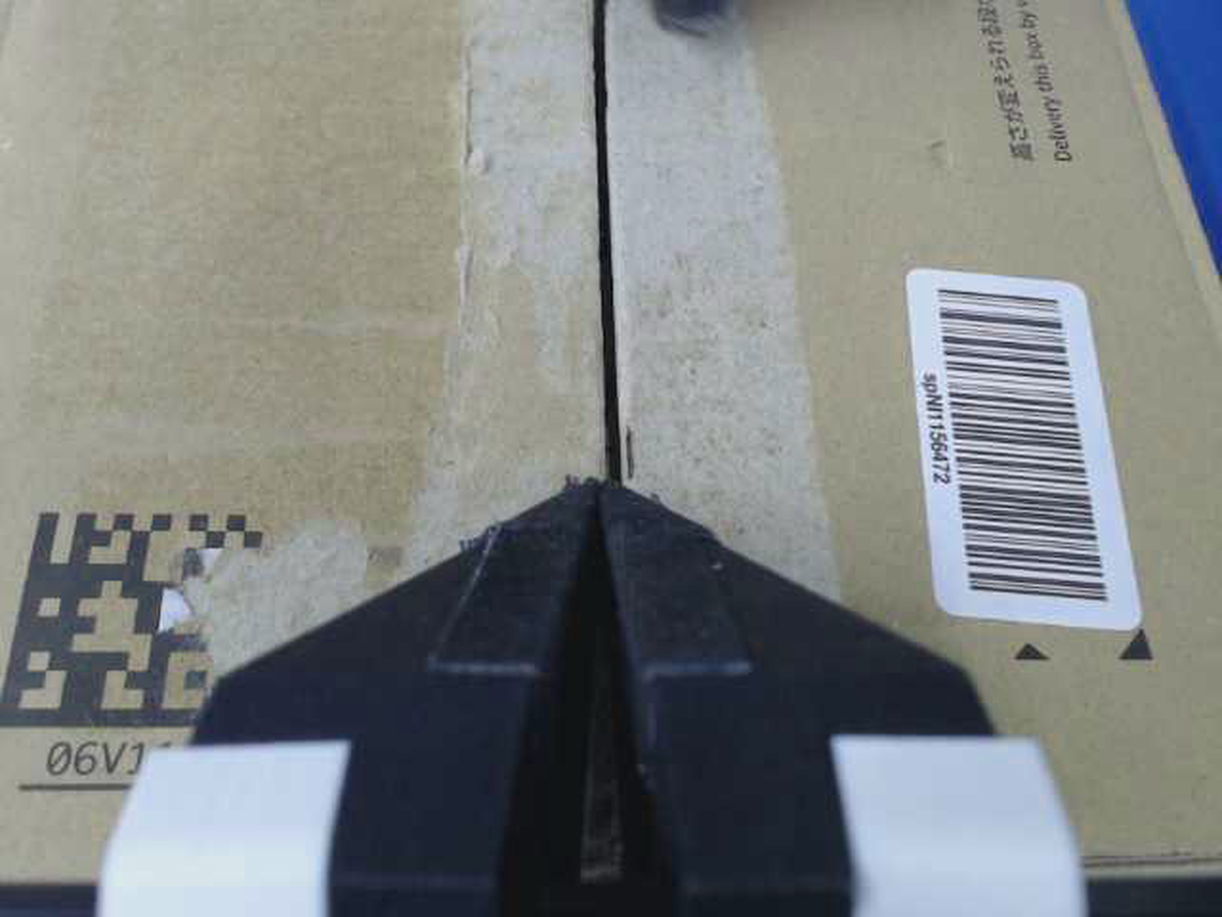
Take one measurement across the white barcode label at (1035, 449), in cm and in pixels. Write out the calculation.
True size ≈ 2.9 cm
Endpoints: (922, 461), (1112, 442)
Size in pixels = sqrt((1112 - 922)^2 + (461 - 442)^2) = 191 px
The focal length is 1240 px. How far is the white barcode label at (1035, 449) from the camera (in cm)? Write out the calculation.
Depth = focal length * true size / size in pixels = 1240 * 2.9 / 191 = 18.8 cm
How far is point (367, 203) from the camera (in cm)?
19.6
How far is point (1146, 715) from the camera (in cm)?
16.1
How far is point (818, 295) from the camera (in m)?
0.19
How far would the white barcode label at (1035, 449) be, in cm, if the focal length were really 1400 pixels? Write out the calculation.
Depth = focal length * true size / size in pixels = 1400 * 2.9 / 191 = 21.3 cm
